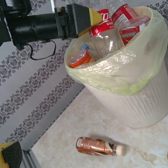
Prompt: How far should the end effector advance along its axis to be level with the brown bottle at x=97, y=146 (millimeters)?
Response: Estimated 290 mm.

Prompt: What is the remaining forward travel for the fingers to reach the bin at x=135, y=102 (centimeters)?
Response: 28.0 cm or so.

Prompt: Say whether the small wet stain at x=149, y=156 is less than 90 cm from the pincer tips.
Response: yes

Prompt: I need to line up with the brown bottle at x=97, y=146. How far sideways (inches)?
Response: 0.5 in right or so.

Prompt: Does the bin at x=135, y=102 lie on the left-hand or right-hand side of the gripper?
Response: The answer is right.

